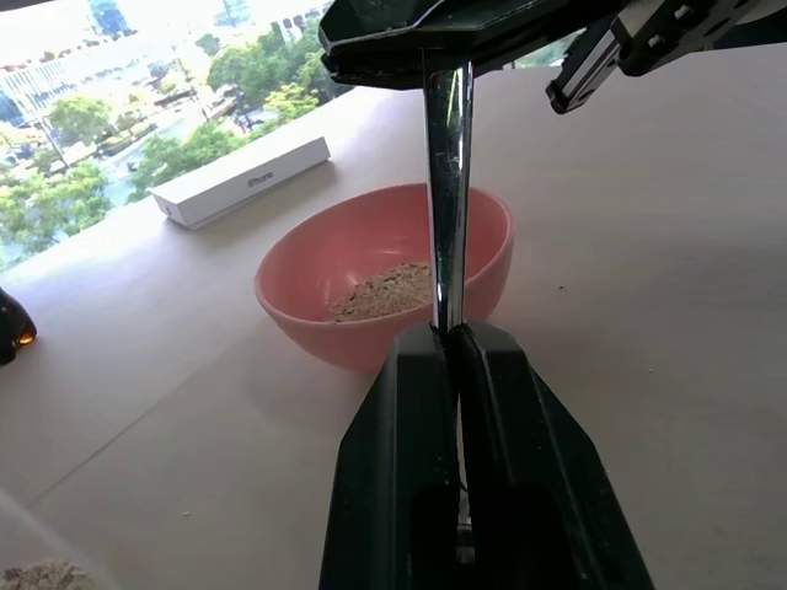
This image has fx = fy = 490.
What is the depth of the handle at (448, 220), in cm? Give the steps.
Physical span ≈ 5.2 cm
Endpoints: (448, 69), (448, 333)
Span in pixels = 333 - 69 = 264 px
Distance from the camera = focal length · physical span / span in pixels = 490 · 5.2 / 264 = 9.7 cm
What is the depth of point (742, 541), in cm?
14.1
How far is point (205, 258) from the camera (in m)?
0.419
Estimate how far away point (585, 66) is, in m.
0.170
